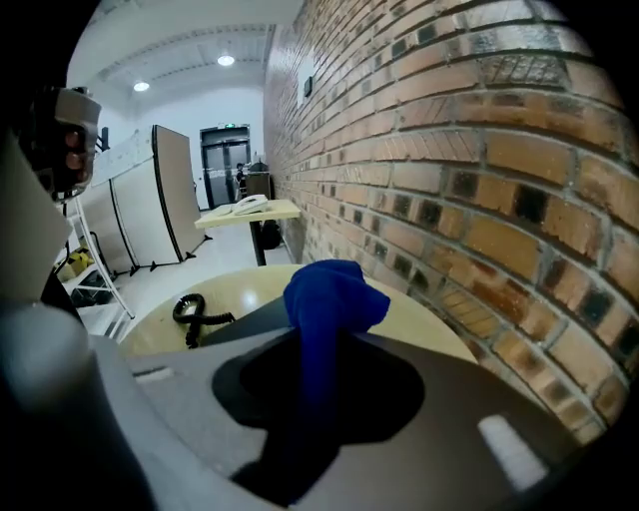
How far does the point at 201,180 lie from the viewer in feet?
12.961

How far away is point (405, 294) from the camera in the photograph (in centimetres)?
31.0

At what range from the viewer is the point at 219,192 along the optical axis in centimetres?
447.6

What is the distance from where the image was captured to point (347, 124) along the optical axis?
14.63 inches

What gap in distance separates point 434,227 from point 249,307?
360 mm

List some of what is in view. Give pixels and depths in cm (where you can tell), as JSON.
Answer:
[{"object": "cord", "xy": [194, 312]}, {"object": "phone", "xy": [250, 205], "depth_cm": 80.6}, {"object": "cloth", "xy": [329, 294], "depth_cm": 10.7}]

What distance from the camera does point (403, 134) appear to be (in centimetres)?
22.7

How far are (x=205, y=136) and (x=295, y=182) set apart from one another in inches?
220.77

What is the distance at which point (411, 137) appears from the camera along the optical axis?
0.215 metres

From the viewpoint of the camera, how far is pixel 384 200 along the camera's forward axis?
324 mm

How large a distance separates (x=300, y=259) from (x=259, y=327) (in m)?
1.174

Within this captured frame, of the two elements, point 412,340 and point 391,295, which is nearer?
point 412,340

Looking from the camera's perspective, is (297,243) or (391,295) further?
(297,243)

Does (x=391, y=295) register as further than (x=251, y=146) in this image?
No

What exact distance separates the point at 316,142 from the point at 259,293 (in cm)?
69.0

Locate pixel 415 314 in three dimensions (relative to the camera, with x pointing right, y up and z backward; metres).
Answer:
(0.175, -0.111, -0.240)

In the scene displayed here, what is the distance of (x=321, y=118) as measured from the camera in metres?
0.507

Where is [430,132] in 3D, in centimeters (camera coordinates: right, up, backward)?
(18.6, 20.8, -17.8)
